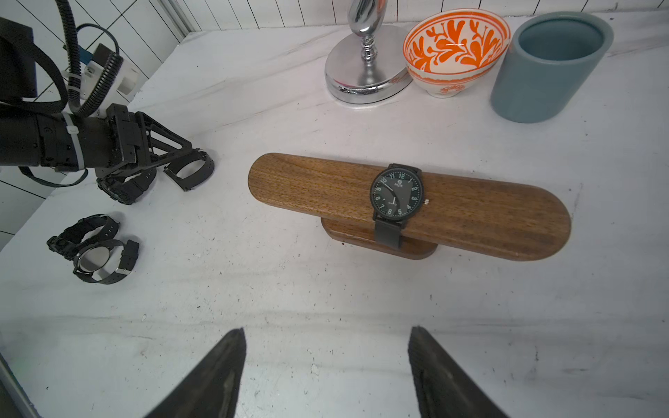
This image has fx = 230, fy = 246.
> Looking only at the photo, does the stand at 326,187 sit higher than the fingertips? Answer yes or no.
yes
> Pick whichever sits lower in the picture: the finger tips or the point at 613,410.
the point at 613,410
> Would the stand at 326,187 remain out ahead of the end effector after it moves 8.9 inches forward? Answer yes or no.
no
